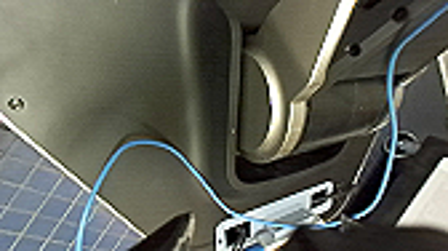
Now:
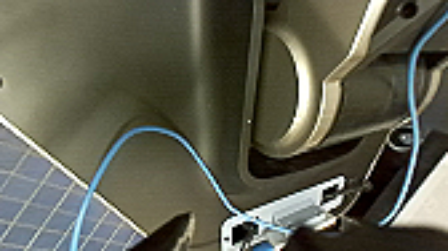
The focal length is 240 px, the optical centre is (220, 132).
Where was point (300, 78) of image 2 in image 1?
[272, 97]
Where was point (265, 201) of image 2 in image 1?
[255, 205]
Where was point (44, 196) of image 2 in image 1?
[50, 206]
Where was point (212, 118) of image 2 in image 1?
[201, 130]
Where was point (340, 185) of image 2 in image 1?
[328, 190]
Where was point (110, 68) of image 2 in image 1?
[111, 90]
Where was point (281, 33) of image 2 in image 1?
[258, 57]
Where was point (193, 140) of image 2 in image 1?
[185, 150]
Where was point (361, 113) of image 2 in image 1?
[329, 123]
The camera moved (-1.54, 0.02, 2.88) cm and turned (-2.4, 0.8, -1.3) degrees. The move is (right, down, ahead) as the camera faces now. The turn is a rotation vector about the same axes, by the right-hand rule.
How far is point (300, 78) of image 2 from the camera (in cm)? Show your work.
Same point in image 1: (272, 97)
Lens distortion: small
Corrected for the turn = (272, 97) rotated by (2.4, -0.8, 1.3) degrees = (270, 88)
Parallax in x = 270 - 300 = -30 px
Pixels from centre = 270 - 220 = 50 px
Depth = (focal length · move right - pixels from centre · move ahead) / parallax = (240 · (-1.54) - 50 · 2.88) / (-30) = (-369.6 - 144) / (-30) = -513.6 / (-30) = 17.1 cm
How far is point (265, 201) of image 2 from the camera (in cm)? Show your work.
Same point in image 1: (255, 205)
Lens distortion: small
Corrected for the turn = (255, 205) rotated by (2.4, -0.8, 1.3) degrees = (250, 195)
Parallax in x = 250 - 265 = -15 px
Pixels from centre = 250 - 220 = 30 px
Depth = (focal length · move right - pixels from centre · move ahead) / parallax = (240 · (-1.54) - 30 · 2.88) / (-15) = (-369.6 - 86.4) / (-15) = -456 / (-15) = 30.4 cm
